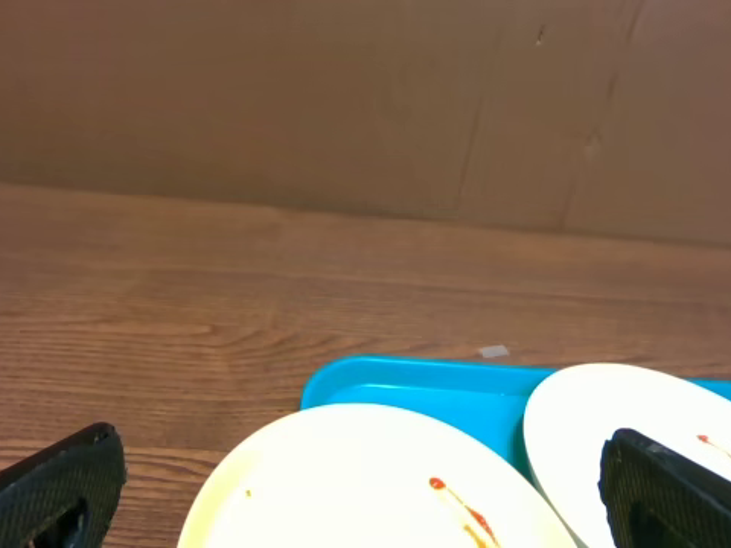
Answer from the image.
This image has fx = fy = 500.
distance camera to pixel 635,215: 64.1 cm.
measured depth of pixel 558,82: 54.8 cm.
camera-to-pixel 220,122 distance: 57.2 cm.
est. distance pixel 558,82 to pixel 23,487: 59.8 cm.
